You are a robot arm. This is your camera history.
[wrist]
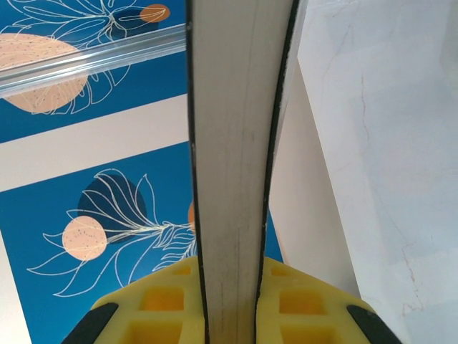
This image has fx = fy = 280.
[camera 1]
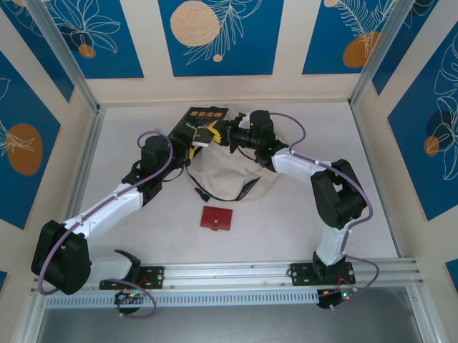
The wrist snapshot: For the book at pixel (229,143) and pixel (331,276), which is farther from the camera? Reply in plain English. I'd go with pixel (331,276).
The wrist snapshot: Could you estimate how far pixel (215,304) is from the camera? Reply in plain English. Pixel (215,304) sits about 2.6 in away.
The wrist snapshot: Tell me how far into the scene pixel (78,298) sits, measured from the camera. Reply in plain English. I'd estimate 25.5 in.
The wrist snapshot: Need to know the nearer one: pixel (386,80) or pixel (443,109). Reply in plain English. Pixel (443,109) is closer.
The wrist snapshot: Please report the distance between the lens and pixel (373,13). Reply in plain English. 12.7 in from the camera.
